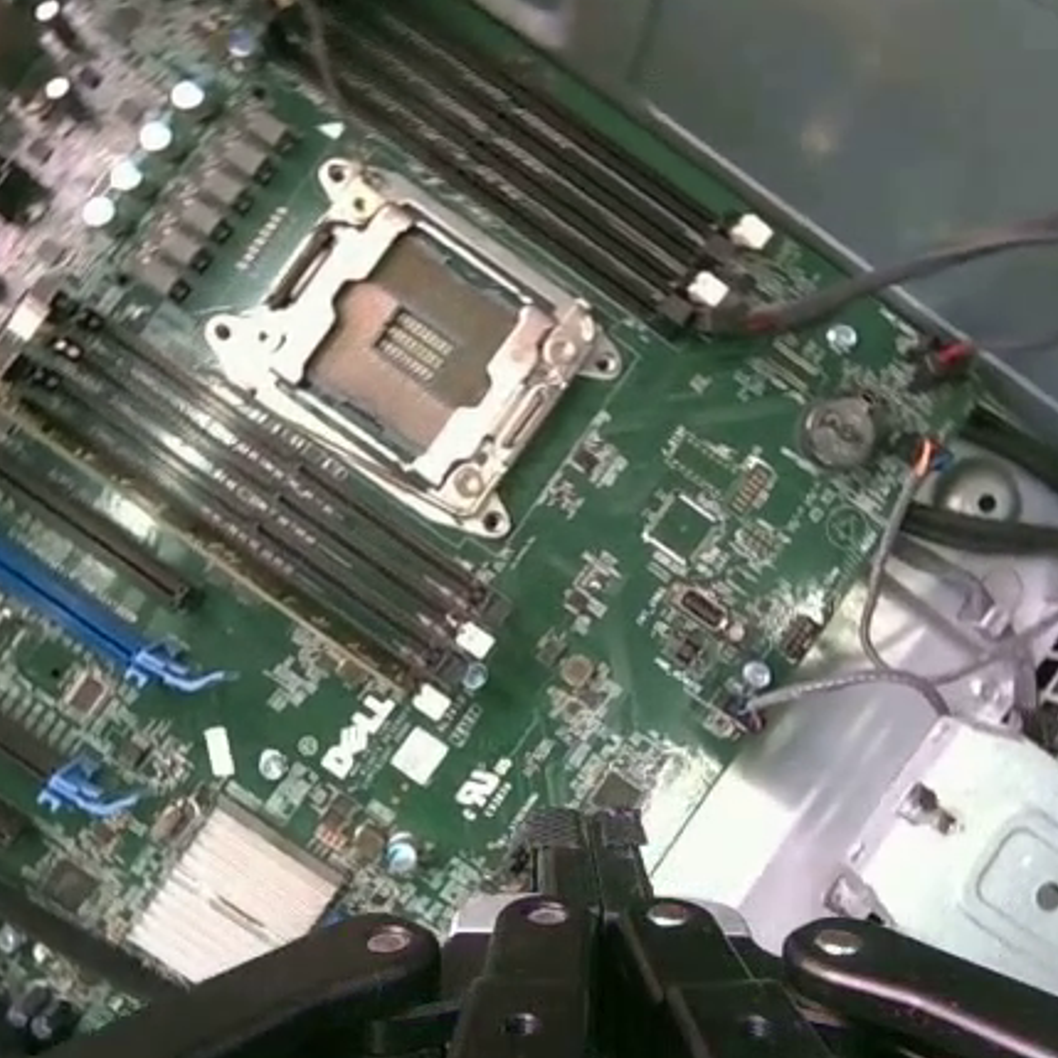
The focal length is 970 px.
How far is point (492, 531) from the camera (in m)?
0.281
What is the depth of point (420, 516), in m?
0.279
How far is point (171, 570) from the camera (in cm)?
27.4
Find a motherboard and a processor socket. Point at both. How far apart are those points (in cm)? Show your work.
Motherboard: at (270, 499), depth ≈ 27.4 cm
Processor socket: at (408, 339), depth ≈ 27.9 cm
Difference across the image ≈ 6.0 cm
Depth difference = 27.9 - 27.4 = 0.5 cm
Straight-line distance = √(difference across the image² + depth difference²) = √(6.0² + 0.5²) = 6.0 cm
